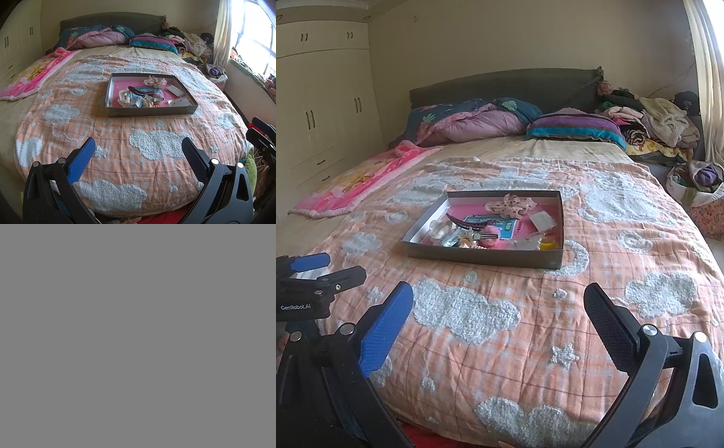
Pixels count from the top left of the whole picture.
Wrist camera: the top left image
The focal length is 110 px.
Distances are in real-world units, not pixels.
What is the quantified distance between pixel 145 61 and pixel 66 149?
71.3cm

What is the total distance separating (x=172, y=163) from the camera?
220 mm

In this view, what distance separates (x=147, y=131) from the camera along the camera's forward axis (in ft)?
0.913

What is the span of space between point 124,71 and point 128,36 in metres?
0.959

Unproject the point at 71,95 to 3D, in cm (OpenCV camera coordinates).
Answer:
(-25.7, -5.6, 35.5)

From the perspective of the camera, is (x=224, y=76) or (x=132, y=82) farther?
(x=224, y=76)

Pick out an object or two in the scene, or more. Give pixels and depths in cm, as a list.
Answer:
- bed [110,141]: 24.5 cm
- shallow box [150,113]: 30.8 cm
- jewelry [138,101]: 32.1 cm

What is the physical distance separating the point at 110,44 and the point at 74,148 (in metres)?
1.320

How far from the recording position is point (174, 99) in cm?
39.1

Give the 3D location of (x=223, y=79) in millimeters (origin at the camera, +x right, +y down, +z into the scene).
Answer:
(1273, -449, 1134)

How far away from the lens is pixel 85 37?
936 mm

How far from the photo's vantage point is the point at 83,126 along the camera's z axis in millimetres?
262

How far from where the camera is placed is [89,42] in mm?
1010

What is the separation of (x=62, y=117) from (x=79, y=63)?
515 mm

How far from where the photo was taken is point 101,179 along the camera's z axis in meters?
0.182

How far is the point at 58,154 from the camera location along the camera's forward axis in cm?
19.3

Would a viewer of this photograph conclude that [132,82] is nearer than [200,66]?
Yes

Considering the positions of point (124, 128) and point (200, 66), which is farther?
point (200, 66)
